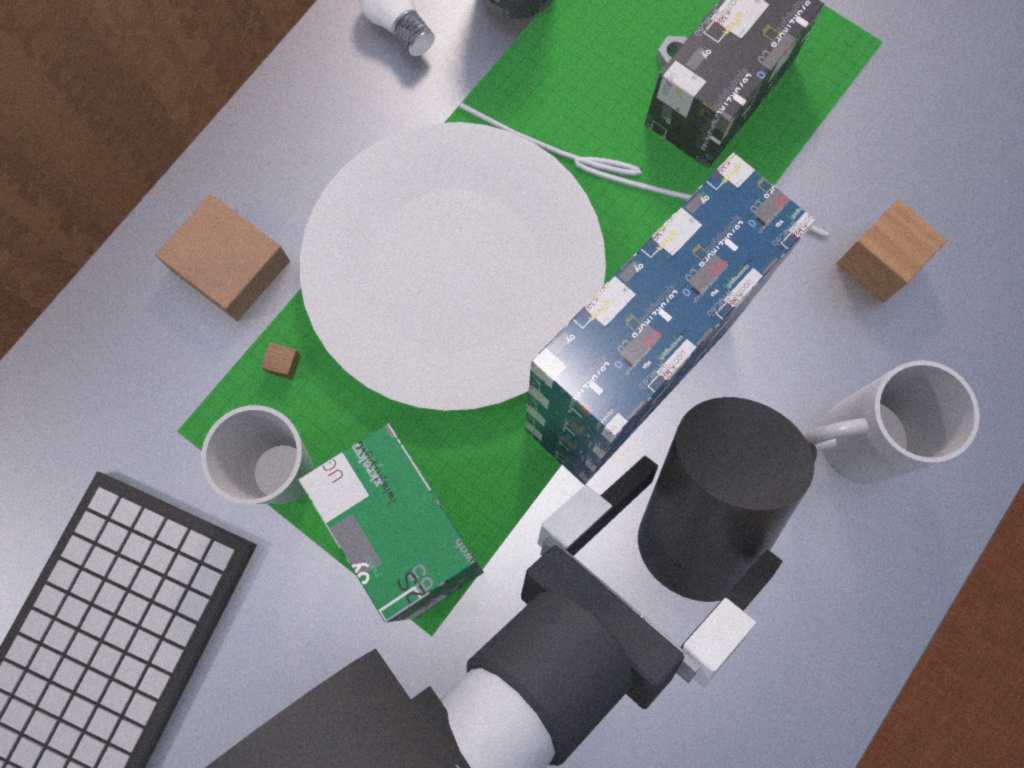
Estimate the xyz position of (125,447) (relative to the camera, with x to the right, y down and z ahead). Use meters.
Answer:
(-0.291, 0.048, 0.696)

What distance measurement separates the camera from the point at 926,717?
1350mm

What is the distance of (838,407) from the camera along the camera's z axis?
2.223ft

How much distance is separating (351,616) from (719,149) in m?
0.454

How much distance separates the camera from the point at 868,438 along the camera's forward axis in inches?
24.11

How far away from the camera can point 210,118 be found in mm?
1138

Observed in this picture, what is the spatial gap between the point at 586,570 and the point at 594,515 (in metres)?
0.042

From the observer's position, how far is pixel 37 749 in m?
0.630

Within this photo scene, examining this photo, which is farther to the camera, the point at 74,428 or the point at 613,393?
the point at 74,428

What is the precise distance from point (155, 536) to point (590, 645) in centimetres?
34.8

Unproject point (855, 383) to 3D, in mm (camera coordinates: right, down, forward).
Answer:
(264, 0, 709)

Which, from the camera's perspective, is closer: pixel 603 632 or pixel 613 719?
pixel 603 632

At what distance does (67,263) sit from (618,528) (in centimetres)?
75.0

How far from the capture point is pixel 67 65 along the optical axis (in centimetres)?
88.8

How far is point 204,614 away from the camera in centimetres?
65.4

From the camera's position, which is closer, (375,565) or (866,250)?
(375,565)

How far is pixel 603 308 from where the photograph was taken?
506mm
